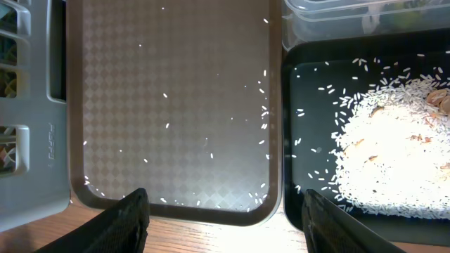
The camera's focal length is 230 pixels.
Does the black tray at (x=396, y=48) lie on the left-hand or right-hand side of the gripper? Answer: right
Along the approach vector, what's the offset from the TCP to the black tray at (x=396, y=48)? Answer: 6.6 in
